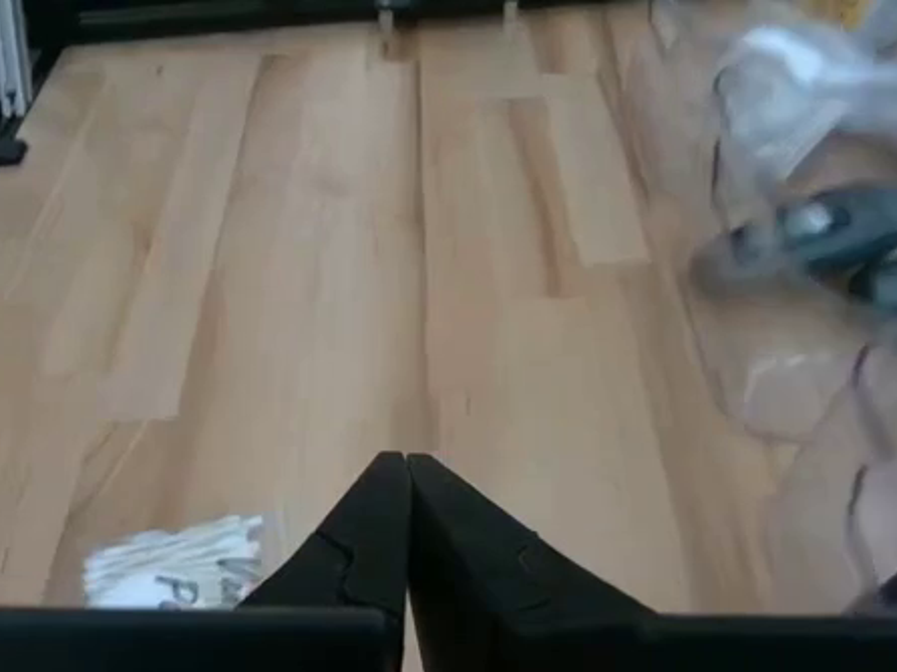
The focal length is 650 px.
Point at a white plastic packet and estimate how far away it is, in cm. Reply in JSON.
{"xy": [194, 566], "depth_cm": 28.7}
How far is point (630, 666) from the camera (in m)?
0.037
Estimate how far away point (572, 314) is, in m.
0.371
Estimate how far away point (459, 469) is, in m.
0.322
